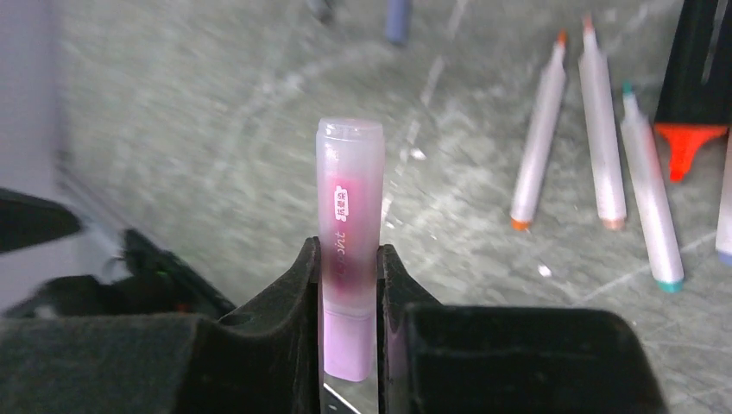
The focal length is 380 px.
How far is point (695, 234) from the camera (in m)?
0.193
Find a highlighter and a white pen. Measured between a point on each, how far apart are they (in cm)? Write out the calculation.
Highlighter: pixel (695, 101), depth ≈ 16.7 cm
White pen: pixel (547, 103), depth ≈ 20.9 cm
Offset in the image plane ≈ 4.8 cm
Depth offset = 20.9 - 16.7 = 4.2 cm
Distance = sqrt(offset in the image plane^2 + depth offset^2) = sqrt(4.8^2 + 4.2^2) = 6.4 cm
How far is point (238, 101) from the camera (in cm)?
34.0
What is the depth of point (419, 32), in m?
0.239
